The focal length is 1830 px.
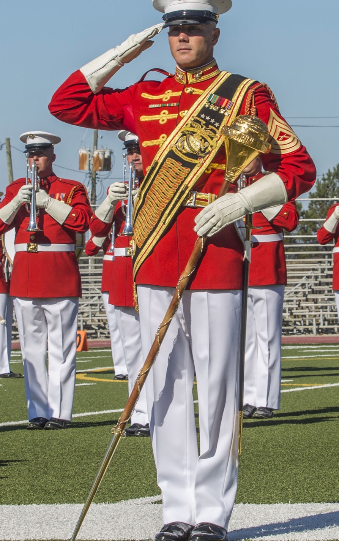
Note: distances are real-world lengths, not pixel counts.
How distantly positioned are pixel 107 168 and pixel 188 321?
70.4 metres

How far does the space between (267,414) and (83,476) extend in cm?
529

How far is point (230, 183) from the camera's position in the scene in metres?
7.08

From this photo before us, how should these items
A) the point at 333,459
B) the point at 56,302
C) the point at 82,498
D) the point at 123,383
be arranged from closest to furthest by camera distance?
1. the point at 82,498
2. the point at 333,459
3. the point at 56,302
4. the point at 123,383

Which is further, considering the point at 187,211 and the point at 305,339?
the point at 305,339

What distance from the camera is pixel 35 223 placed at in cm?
1391

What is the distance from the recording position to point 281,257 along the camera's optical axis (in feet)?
51.0

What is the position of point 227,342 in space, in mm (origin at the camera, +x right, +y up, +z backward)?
(227, -277, -7109)

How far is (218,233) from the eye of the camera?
716cm

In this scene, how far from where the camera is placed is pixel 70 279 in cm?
1439

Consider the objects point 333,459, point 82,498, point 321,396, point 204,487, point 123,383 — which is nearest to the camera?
point 204,487

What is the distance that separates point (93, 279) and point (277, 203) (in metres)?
39.9

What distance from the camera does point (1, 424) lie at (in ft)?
47.4

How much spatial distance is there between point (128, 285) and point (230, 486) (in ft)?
29.3

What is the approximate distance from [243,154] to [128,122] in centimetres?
93

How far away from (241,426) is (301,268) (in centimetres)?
4229

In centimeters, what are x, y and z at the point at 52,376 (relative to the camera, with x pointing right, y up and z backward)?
(-92, -83, -1432)

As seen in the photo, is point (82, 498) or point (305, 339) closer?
point (82, 498)

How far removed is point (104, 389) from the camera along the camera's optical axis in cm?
2000

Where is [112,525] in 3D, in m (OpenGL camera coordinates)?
(-0.23, -1.04, -7.51)

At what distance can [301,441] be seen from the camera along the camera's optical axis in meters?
12.2

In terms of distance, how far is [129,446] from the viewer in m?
12.3

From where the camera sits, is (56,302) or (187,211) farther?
(56,302)
